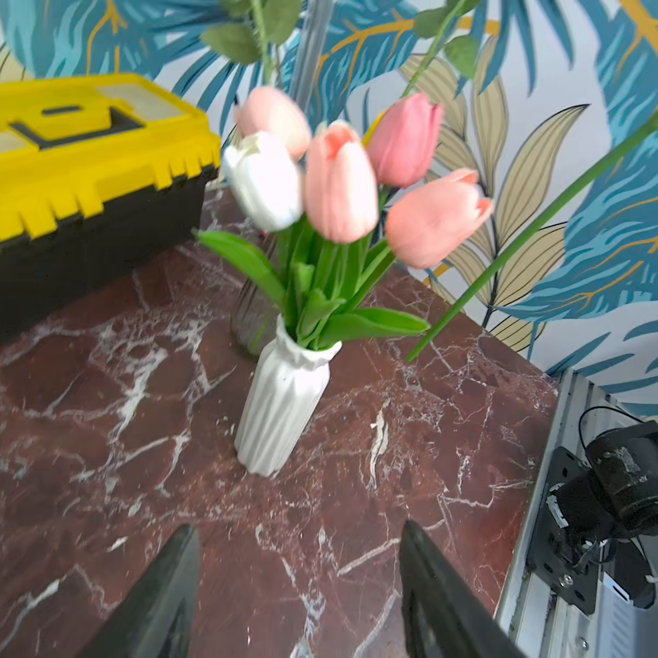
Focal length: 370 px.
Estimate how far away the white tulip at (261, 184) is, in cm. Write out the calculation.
True size ≈ 3.1 cm
Endpoints: (236, 197), (297, 166)
Size in the image = √((297 − 236)² + (197 − 166)²) = 68 px
Distance from the camera = focal length × true size / size in the image = 370 × 3.1 / 68 = 16.9 cm
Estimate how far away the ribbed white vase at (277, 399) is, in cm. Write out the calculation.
True size ≈ 5.6 cm
Endpoints: (250, 388), (312, 414)
Size in the image = √((312 − 250)² + (414 − 388)²) = 67 px
Distance from the camera = focal length × true size / size in the image = 370 × 5.6 / 67 = 30.9 cm
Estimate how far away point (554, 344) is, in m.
0.693
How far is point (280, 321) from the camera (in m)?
0.280
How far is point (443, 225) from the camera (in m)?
0.163
